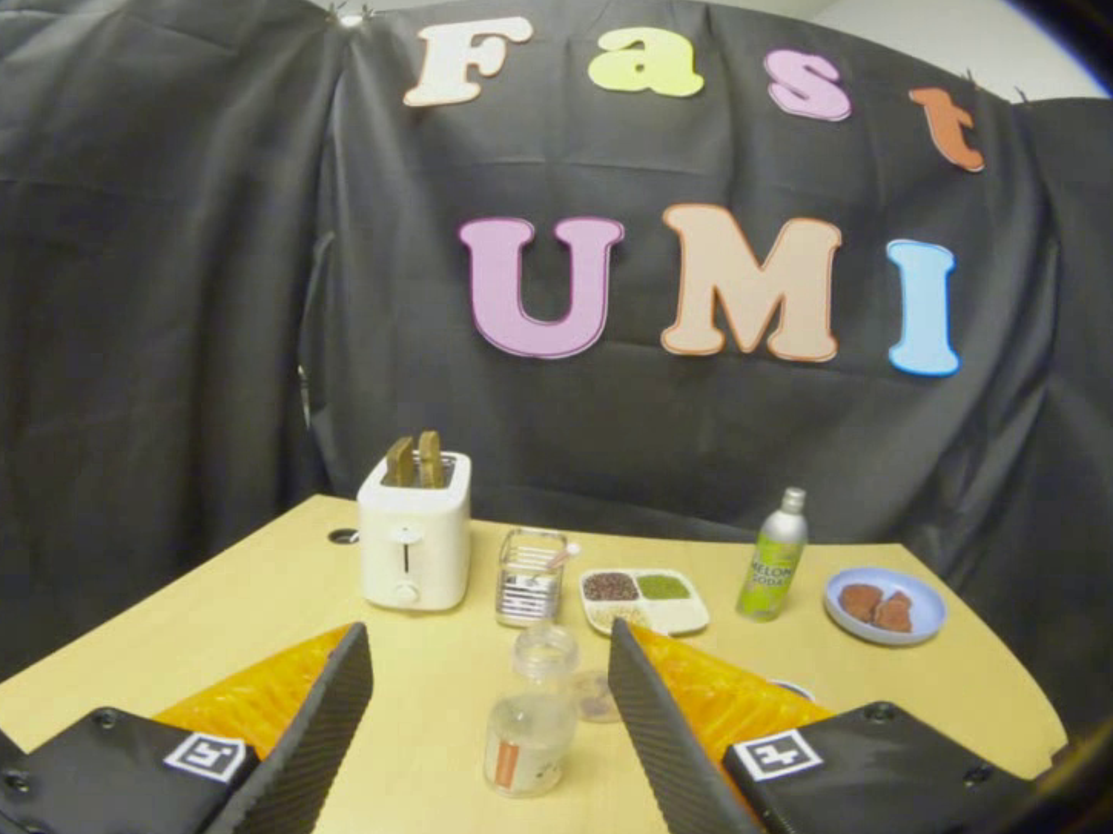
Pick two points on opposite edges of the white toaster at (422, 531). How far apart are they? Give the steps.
Actual size: about 12.0 cm
Edge pixels: (359, 530), (468, 532)
Apparent size = sqrt((468 - 359)^2 + (532 - 530)^2) = 109 px
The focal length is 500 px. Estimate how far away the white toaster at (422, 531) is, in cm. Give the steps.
Distance = focal length * actual size / apparent size = 500 * 12.0 / 109 = 55.0 cm
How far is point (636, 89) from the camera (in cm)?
77.6
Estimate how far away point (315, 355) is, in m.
0.951
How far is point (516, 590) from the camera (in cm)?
53.6
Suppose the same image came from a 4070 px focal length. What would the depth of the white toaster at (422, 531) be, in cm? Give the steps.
Distance = focal length * actual size / apparent size = 4070 * 12.0 / 109 = 448.1 cm
